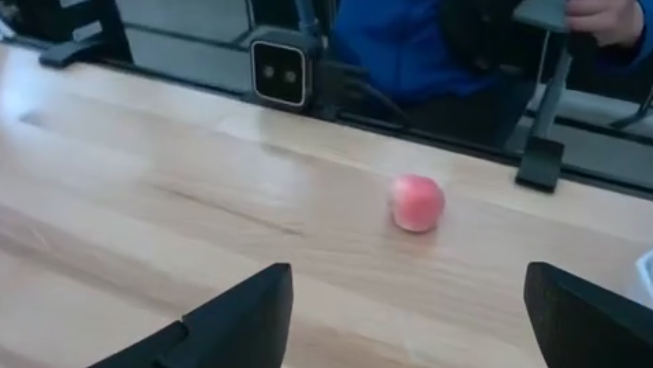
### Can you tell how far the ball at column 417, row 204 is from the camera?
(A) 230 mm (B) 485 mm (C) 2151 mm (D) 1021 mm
A

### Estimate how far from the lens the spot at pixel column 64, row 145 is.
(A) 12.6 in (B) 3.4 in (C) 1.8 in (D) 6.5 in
A

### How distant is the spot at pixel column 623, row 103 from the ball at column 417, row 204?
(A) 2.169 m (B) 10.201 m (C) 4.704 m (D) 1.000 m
A

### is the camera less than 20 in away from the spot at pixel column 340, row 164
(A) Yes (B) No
A

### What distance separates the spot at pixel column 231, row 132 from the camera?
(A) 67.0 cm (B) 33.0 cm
B

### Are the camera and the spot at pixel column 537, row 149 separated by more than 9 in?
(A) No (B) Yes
B

